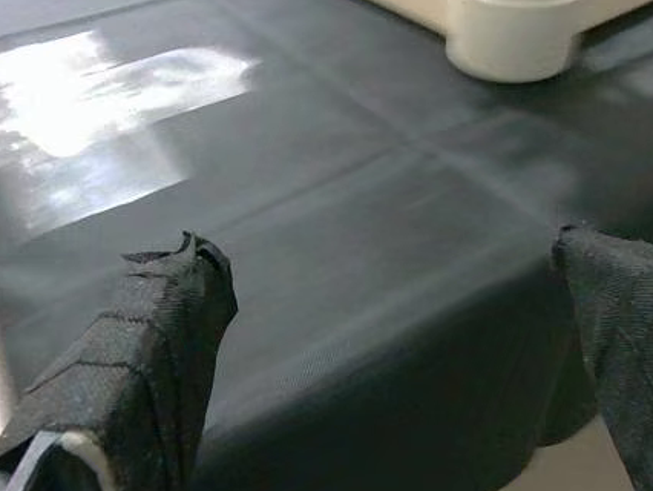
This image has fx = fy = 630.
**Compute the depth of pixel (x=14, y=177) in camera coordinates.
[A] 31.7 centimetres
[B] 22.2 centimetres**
B

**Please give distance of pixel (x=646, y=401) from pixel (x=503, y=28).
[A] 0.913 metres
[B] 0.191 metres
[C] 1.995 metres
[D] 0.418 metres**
B

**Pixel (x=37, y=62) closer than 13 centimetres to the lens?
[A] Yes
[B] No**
B

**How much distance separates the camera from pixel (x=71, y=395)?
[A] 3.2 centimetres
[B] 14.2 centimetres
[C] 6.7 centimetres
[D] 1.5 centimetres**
C

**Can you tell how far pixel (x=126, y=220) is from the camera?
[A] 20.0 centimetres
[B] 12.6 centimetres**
A

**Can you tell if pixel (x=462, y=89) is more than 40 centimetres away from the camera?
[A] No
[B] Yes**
A

